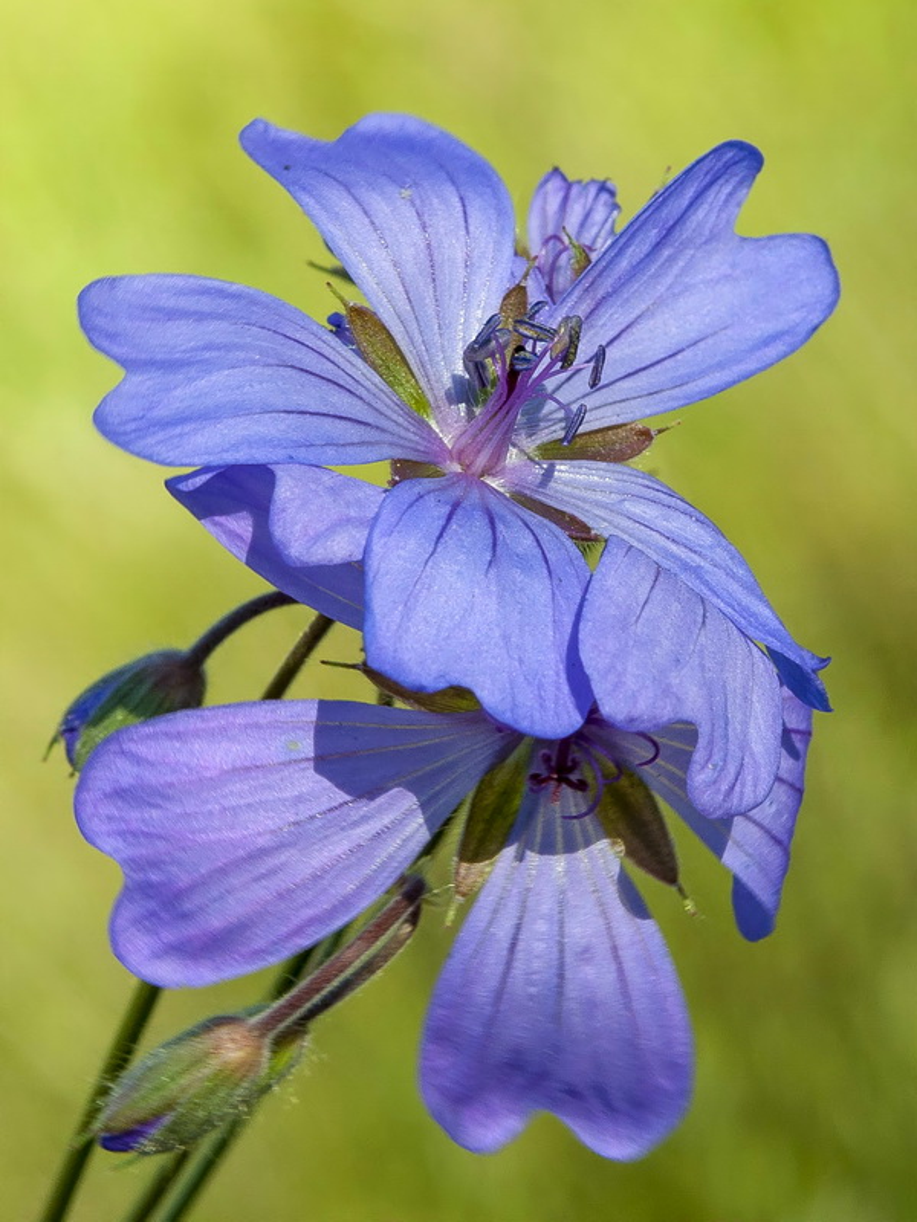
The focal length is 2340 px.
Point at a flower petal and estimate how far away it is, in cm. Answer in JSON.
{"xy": [266, 824], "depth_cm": 11.0}
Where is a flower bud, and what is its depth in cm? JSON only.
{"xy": [194, 1085], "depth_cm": 11.5}
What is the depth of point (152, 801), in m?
0.108
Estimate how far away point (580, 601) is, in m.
0.105
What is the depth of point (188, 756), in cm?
10.8
